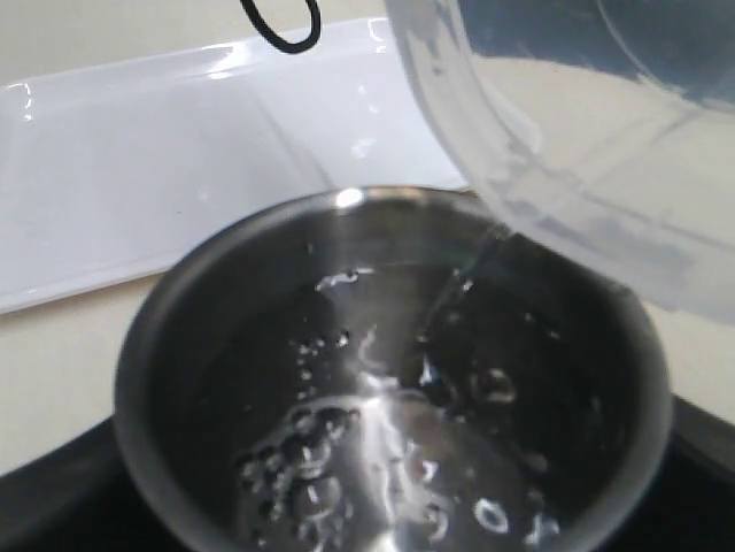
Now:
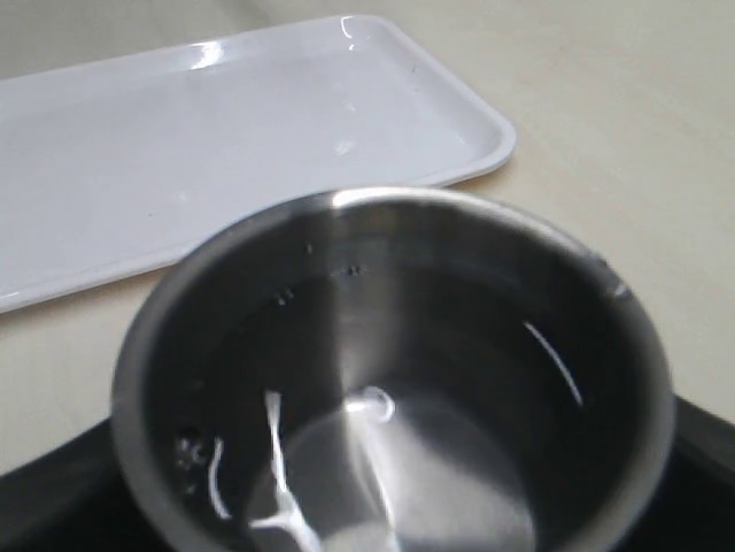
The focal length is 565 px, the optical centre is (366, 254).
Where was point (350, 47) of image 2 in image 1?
[377, 50]
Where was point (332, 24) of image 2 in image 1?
[358, 27]
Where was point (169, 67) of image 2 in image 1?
[196, 67]
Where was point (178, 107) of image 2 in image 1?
[204, 107]
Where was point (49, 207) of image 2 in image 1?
[77, 204]
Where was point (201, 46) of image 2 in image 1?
[228, 47]
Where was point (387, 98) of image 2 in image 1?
[410, 101]
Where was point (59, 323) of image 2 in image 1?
[82, 318]
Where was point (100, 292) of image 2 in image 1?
[122, 288]
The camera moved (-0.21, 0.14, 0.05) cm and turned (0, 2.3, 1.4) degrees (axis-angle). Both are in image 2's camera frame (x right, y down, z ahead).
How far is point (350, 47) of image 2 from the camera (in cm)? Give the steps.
Match in image 1: (377, 50)
Lens distortion: small
Without the rotation = (377, 50) rotated by (0, -2.3, -1.4) degrees = (349, 50)
Disparity in y = 50 - 47 = 3 px, too small to triangulate
Depth by eye ~ 38.2 cm
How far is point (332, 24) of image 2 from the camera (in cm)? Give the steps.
Match in image 1: (358, 27)
Lens distortion: small
Without the rotation = (358, 27) rotated by (0, -2.3, -1.4) degrees = (330, 27)
Disparity in y = 27 - 24 = 3 px, too small to triangulate
Depth by eye ~ 38.8 cm
